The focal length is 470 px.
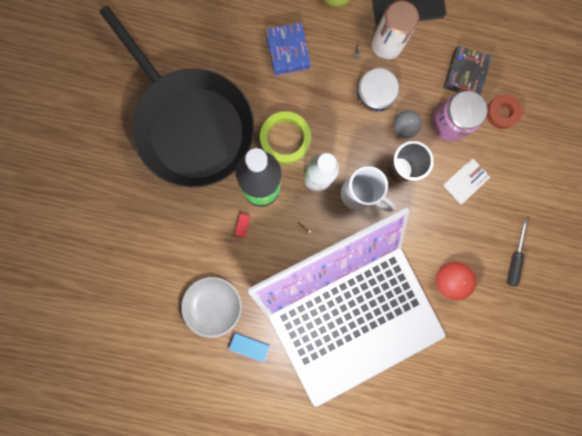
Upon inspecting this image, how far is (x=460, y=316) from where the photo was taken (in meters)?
0.96

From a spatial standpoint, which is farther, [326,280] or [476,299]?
[476,299]

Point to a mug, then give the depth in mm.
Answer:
(366, 190), 973 mm

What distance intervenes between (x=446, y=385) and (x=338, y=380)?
0.723 ft

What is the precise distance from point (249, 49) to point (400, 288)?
58.5cm

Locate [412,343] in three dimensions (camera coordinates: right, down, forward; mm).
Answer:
(243, 252, 944)

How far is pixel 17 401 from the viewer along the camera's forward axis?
3.009ft

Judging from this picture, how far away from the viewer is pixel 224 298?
94.4 cm

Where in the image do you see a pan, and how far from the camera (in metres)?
(187, 121), 0.969 metres

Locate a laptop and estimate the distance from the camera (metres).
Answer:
(350, 310), 0.944 metres

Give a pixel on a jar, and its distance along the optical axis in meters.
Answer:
(459, 115), 0.898 meters

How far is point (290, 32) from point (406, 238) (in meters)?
0.49

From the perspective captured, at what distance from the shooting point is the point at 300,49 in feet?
3.17

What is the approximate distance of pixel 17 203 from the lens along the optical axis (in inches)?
37.25

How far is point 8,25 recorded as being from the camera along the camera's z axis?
973mm

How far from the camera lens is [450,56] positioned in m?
1.01

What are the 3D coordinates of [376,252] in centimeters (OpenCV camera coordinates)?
(16.5, 6.7, 90.5)

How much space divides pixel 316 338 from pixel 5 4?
93.5 centimetres

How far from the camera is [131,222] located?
0.95 metres

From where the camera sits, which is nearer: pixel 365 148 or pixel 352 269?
pixel 352 269
